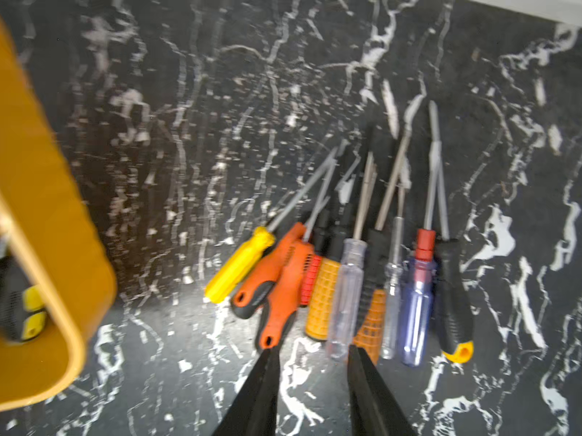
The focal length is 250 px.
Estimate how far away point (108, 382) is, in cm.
22.5
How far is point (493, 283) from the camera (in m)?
0.201
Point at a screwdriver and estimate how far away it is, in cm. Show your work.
Position in the image: (243, 259)
Opposite edges: (209, 298), (334, 157)
Apparent span = √((334 - 209)² + (298 - 157)²) = 188 px
Real span ≈ 14.4 cm
Depth = focal length · real span / apparent span = 250 · 14.4 / 188 = 19.1 cm
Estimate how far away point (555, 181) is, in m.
0.192
